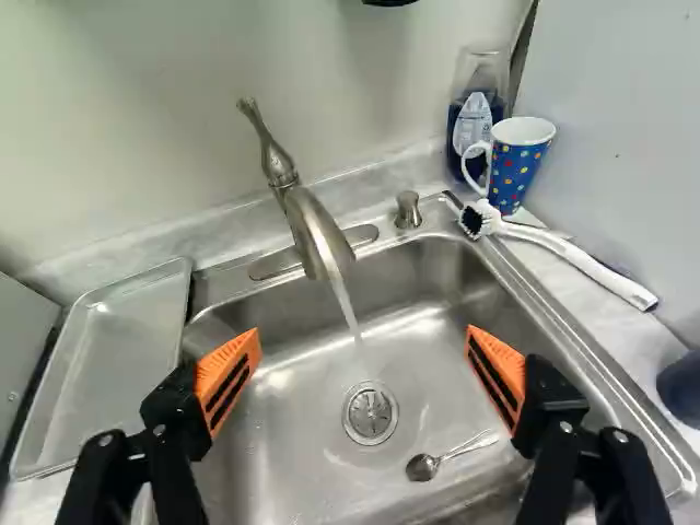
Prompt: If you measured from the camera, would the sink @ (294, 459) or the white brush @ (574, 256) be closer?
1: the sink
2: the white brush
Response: 2

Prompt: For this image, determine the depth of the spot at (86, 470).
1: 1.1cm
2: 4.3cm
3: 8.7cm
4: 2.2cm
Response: 3

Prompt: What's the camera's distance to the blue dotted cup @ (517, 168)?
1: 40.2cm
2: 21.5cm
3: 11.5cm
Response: 1

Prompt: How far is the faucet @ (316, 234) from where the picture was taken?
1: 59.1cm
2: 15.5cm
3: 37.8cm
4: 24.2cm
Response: 4

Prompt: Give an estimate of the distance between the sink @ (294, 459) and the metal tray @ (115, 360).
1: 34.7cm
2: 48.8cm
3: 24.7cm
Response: 1

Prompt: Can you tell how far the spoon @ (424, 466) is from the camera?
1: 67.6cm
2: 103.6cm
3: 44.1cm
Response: 3

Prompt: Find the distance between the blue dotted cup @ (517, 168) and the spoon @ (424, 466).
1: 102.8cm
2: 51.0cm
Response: 2

